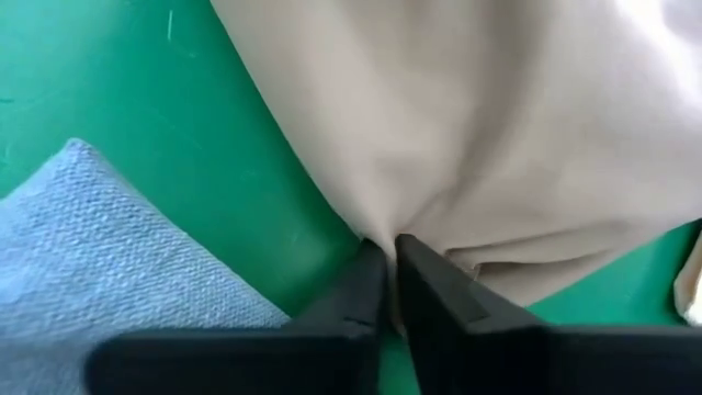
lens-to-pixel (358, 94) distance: 97 millimeters
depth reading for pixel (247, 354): 34 millimeters
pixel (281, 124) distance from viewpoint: 96 millimeters
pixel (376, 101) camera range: 99 millimeters
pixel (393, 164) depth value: 99 millimeters
